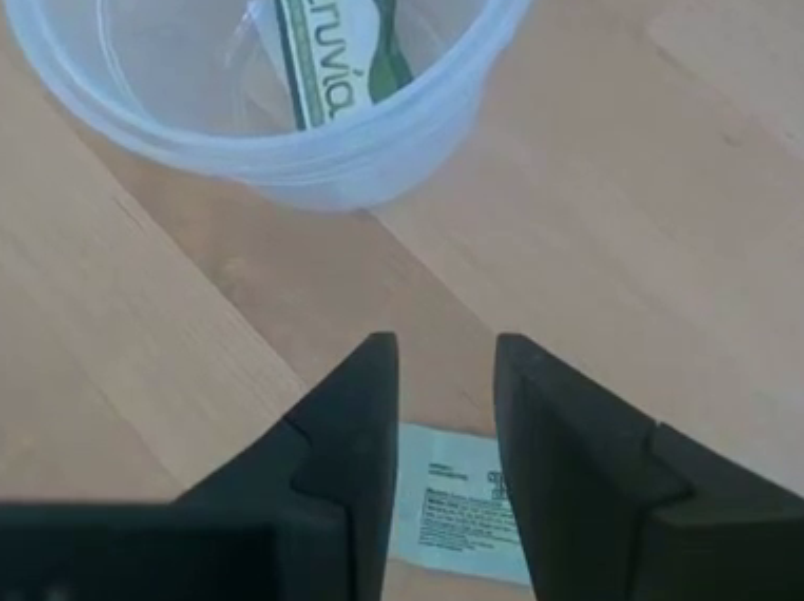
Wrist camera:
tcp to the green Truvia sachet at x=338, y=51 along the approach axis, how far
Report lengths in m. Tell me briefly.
It's 0.120 metres.

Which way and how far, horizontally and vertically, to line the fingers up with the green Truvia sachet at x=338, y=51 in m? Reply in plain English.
0.021 metres to the left and 0.042 metres up in the end effector's frame.

